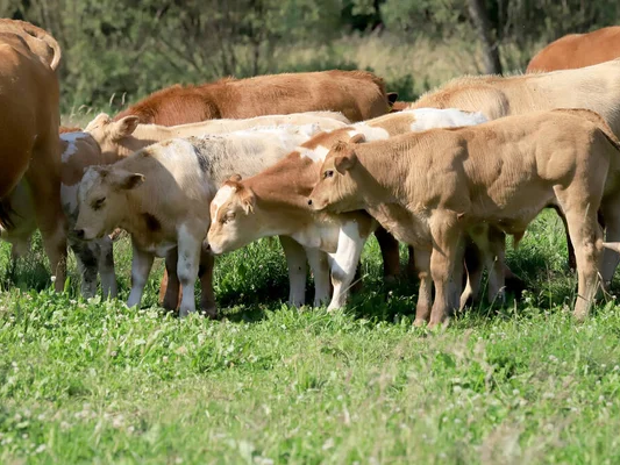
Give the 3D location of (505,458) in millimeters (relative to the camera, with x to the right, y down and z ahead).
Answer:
(799, 926, 9692)

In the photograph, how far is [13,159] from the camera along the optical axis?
18.1 meters

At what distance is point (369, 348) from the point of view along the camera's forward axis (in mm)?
15624

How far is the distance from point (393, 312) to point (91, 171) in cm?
267

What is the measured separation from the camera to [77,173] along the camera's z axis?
20290 mm

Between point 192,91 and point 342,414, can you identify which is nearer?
point 342,414

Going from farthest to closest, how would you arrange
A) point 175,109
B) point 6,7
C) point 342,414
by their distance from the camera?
1. point 6,7
2. point 175,109
3. point 342,414

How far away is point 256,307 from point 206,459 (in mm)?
9757

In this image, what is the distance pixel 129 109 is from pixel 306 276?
4000 mm

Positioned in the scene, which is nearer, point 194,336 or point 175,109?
point 194,336

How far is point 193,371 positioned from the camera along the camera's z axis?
14558 millimetres

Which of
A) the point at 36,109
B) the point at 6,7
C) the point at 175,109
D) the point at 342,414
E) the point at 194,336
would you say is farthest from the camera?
the point at 6,7

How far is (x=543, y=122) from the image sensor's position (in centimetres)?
1751

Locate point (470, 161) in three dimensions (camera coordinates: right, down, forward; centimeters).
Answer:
(117, -52, 1732)

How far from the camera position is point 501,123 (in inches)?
696

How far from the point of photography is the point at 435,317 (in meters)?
17.5

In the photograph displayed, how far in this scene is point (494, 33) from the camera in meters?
52.7

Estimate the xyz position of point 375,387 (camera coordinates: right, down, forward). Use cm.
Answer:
(35, 84, 1285)

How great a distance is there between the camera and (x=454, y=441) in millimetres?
10568

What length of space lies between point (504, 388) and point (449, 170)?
4.61 metres

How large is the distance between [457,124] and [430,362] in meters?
5.95

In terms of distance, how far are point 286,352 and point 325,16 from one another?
1549 inches

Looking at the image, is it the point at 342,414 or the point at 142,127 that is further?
the point at 142,127
